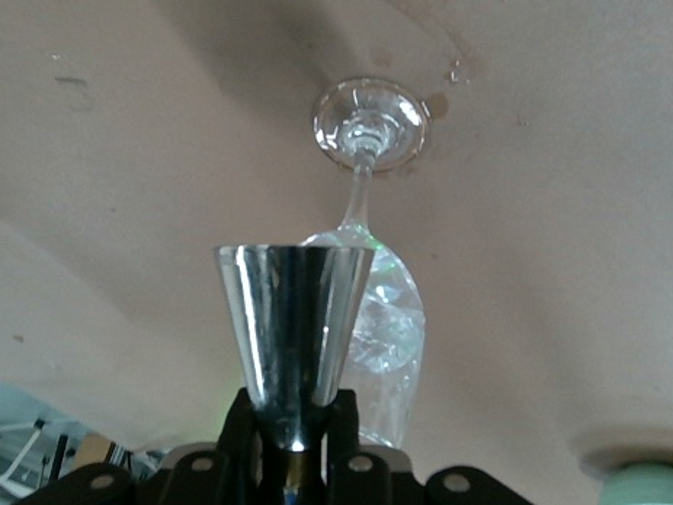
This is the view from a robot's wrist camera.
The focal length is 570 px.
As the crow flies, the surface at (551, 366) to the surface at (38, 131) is 0.47 m.
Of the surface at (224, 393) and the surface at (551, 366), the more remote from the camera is the surface at (224, 393).
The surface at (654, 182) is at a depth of 0.34 m.
